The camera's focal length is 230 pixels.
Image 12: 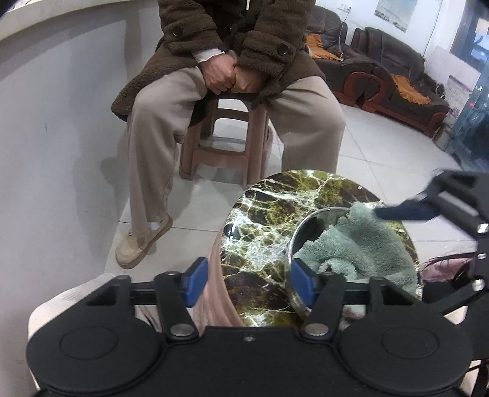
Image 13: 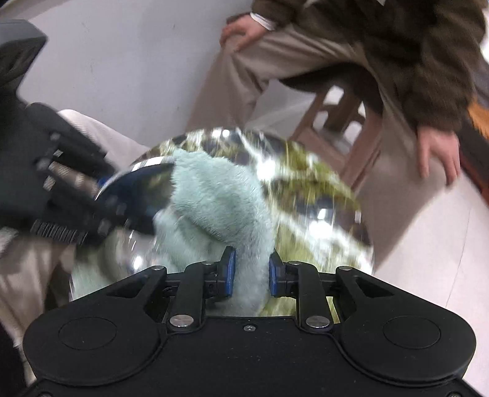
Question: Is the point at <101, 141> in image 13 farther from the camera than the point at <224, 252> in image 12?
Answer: yes

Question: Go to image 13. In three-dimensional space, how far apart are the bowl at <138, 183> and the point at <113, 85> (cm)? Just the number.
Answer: 52.4

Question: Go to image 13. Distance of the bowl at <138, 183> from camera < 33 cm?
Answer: yes

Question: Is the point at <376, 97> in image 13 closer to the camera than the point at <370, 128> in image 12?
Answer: yes

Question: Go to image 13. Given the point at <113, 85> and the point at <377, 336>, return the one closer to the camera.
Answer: point at <377, 336>

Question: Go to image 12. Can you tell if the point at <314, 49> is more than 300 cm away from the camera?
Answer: no

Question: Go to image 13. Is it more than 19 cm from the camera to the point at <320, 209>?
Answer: yes

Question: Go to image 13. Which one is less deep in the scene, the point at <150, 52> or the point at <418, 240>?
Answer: point at <150, 52>

